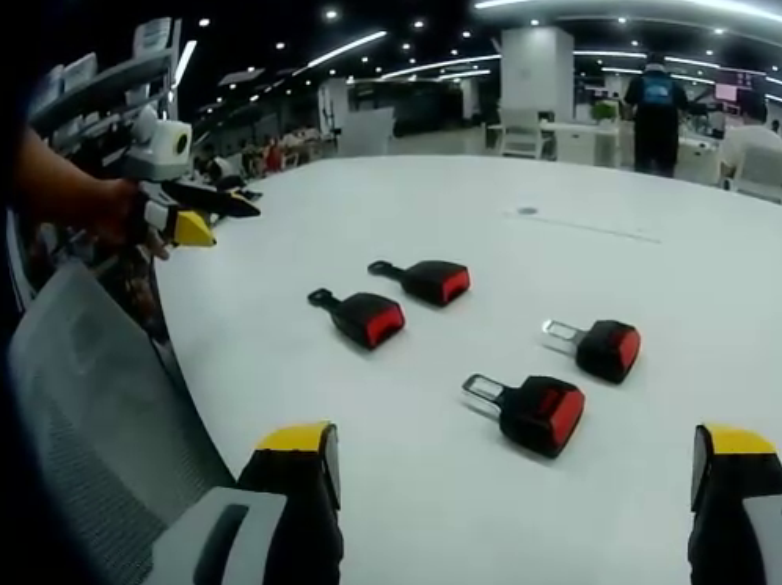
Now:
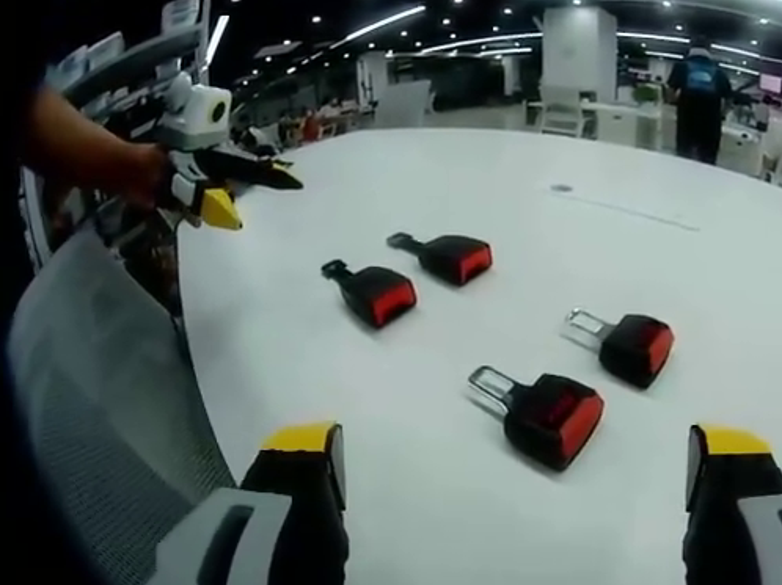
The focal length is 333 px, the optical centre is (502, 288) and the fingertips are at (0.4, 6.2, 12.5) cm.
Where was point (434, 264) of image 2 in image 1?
[416, 288]
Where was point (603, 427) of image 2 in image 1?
[587, 418]
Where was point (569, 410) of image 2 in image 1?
[556, 403]
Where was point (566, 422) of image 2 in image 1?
[554, 414]
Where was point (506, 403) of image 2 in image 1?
[499, 404]
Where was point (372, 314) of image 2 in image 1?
[366, 337]
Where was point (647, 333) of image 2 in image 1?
[616, 335]
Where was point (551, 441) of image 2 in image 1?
[544, 431]
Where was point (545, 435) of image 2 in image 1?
[537, 426]
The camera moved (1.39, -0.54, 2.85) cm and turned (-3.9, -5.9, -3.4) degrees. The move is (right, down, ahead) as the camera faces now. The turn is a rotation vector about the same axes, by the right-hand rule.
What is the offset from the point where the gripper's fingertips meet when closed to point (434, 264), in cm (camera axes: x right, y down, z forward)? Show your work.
In image 1: (416, 288)
Lens distortion: small
With the camera's turn undone = (416, 288) rotated by (3.9, 5.9, 3.4) degrees = (452, 262)
Parallax in x = 452 - 434 = 18 px
Pixels from centre = 452 - 502 = -50 px
Depth = (focal length × move right - pixels from centre × move ahead) / parallax = (333 × 1.39 - (-50) × 2.85) / 18 = (462.87 - (-142.5)) / 18 = 605.37 / 18 = 33.6 cm
Right of the camera ≈ -7.0 cm
Down from the camera ≈ -2.5 cm
Offset = (right, down, depth) - fingertips = (-7.0, -2.5, 33.6) - (0.4, 6.2, 12.5) = (-7.4, -8.7, 21.1) cm
Is that point where the fingertips would close? no
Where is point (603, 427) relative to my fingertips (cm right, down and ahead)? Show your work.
In image 1: (587, 418)
Lens distortion: too large to triangulate
Depth by eye ≈ 19.6 cm
Right of the camera ≈ 6.6 cm
Down from the camera ≈ 9.0 cm
Offset = (right, down, depth) - fingertips = (6.6, 9.0, 19.6) - (0.4, 6.2, 12.5) = (6.2, 2.8, 7.1) cm
Is that point where the fingertips would close? no
